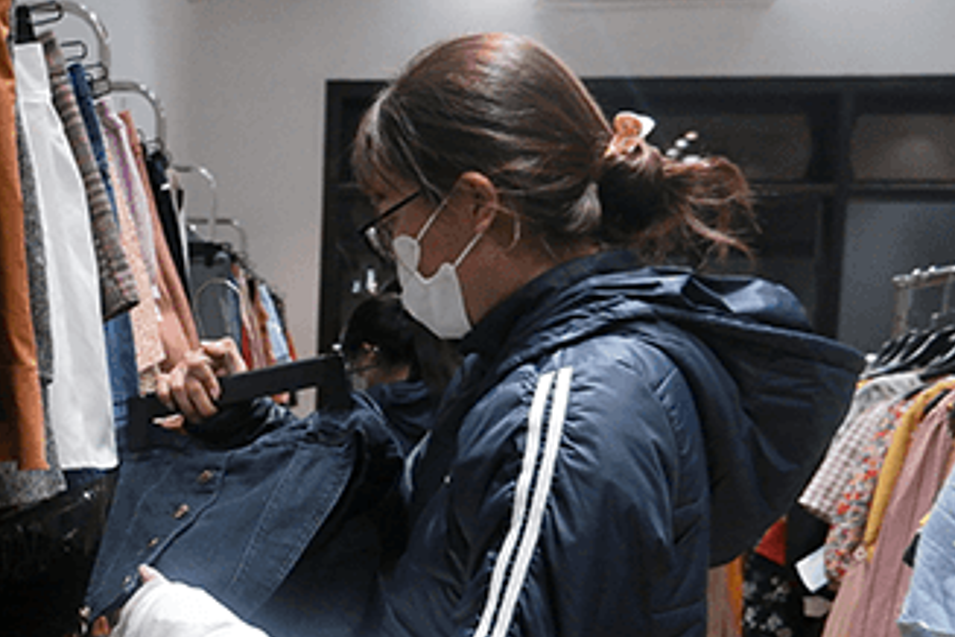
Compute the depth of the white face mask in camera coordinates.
I'd say 5 ft.
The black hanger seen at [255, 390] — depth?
About 6 ft.
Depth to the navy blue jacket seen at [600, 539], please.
Maybe 4 ft.
